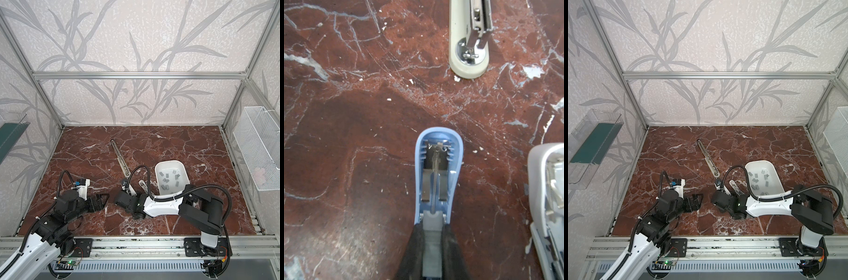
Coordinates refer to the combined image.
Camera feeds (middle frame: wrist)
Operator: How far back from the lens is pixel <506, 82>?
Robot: 148 mm
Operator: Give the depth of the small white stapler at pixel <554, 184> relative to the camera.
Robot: 102 mm
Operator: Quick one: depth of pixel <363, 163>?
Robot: 126 mm
